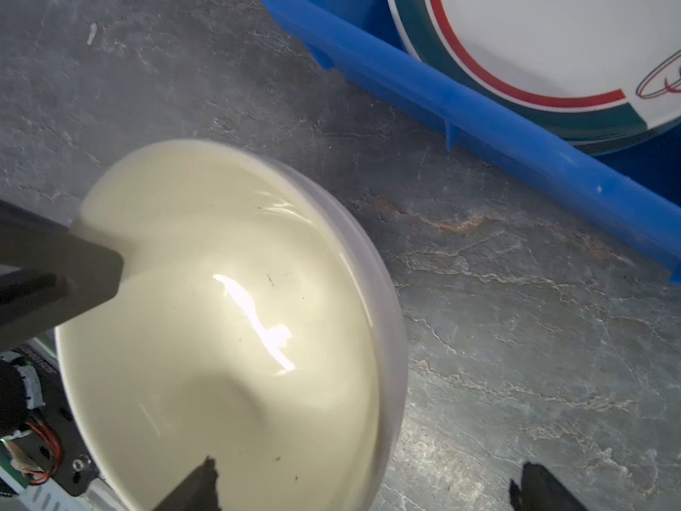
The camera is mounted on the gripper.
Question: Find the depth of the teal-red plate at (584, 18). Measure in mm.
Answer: 196 mm

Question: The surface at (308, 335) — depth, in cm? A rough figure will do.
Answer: 15 cm

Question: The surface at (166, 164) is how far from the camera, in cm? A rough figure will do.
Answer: 12 cm

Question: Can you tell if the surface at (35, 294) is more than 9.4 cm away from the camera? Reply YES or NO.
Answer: YES

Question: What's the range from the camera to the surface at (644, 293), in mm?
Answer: 221 mm

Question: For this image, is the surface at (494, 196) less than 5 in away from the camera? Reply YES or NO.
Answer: NO

